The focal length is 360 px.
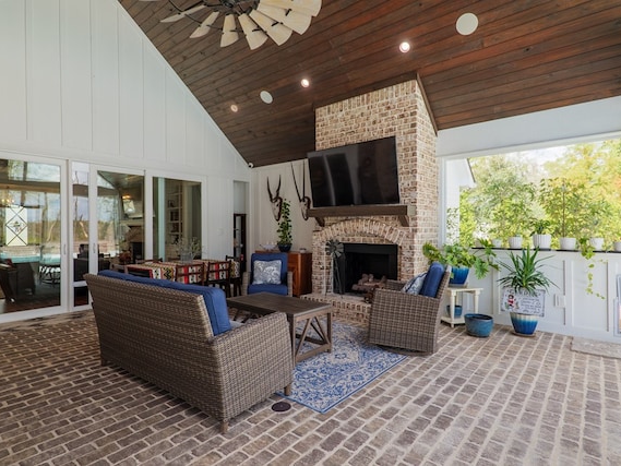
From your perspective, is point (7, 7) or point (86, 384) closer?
point (86, 384)

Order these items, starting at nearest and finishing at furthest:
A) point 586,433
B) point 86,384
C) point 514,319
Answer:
point 586,433
point 86,384
point 514,319

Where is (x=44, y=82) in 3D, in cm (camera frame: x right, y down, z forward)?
(-376, -213, 505)

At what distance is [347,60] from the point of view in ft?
15.6

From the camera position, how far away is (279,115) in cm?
617

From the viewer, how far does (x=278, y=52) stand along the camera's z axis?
5.01 m

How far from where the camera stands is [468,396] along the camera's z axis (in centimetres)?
273

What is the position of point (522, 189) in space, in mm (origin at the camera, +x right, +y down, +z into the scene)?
(2813, -580, 4701)

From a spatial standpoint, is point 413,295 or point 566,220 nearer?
point 413,295

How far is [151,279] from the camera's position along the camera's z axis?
9.09 ft

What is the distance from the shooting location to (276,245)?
7.27 metres

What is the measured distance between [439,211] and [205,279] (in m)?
3.78

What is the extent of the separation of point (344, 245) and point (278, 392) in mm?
3192

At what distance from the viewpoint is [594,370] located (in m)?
3.23

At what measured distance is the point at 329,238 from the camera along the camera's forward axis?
5681 mm

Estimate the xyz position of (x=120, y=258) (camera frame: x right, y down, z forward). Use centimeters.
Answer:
(-319, 42, 600)

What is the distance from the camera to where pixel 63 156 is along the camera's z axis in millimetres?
5275

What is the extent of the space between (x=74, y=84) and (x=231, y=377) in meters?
5.32

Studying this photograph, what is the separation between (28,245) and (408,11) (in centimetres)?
584

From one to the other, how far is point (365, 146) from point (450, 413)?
138 inches

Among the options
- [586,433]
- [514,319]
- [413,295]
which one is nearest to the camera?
[586,433]

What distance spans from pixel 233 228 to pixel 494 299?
515cm

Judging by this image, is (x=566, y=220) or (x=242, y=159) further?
(x=242, y=159)
